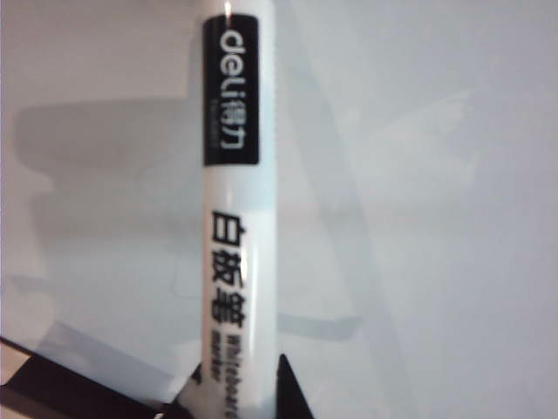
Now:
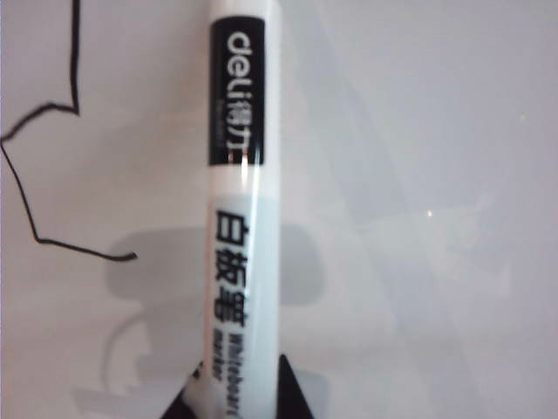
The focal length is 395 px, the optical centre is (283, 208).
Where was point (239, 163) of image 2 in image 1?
moved
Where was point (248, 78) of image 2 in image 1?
moved
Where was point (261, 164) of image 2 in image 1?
moved
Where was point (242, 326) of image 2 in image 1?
moved
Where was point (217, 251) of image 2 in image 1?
moved
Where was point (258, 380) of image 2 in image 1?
moved
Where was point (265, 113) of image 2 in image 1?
moved
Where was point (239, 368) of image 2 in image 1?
moved
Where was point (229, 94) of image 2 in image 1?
moved
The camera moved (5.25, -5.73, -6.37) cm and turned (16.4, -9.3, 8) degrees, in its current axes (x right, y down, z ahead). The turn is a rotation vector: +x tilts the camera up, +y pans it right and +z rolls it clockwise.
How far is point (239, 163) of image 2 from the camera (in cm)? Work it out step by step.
In image 1: it moved, so can't triangulate
Depth by eye ≈ 7.8 cm
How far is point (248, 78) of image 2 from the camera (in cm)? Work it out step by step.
In image 1: it moved, so can't triangulate
Depth by eye ≈ 7.7 cm
